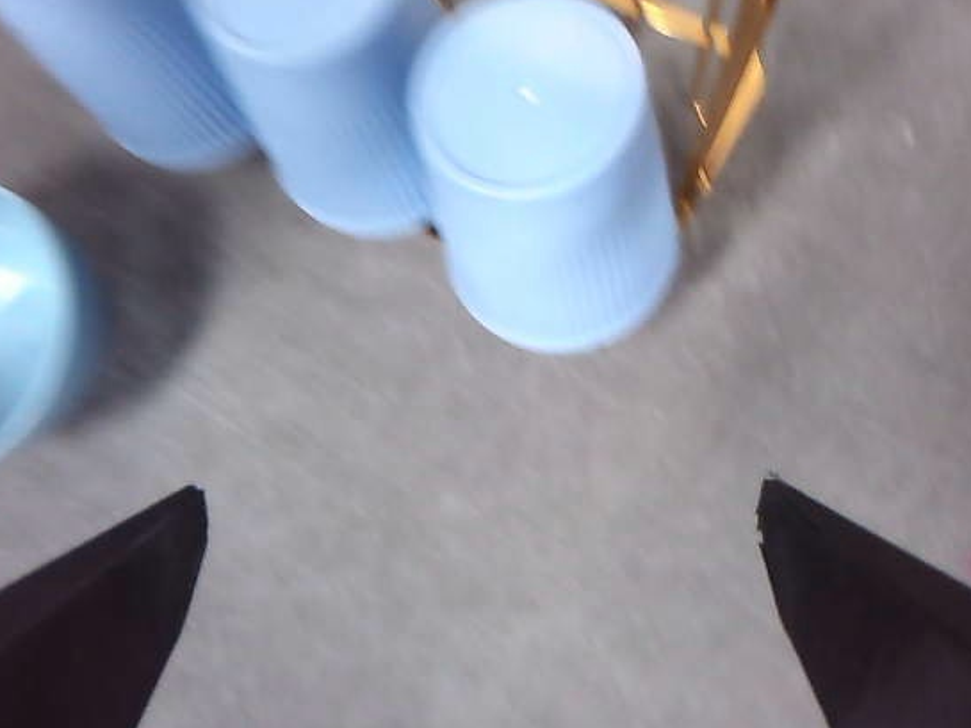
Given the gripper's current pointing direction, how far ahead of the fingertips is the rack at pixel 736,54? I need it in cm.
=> 10.1
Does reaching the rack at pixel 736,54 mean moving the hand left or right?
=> right
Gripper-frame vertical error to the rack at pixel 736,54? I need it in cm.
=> 6.1 up
